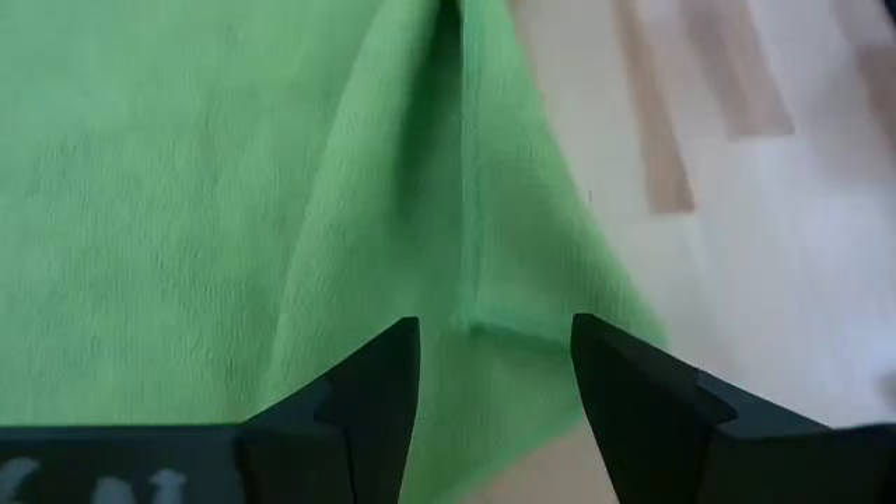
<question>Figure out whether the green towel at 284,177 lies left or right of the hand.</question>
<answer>left</answer>
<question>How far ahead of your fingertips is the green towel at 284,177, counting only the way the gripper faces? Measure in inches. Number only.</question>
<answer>2.1</answer>
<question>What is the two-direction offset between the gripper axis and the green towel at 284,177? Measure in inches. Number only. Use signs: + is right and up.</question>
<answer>-2.6, 1.1</answer>
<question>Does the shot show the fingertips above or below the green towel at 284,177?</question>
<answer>below</answer>
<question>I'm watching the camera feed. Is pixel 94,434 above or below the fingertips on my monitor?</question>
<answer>below</answer>
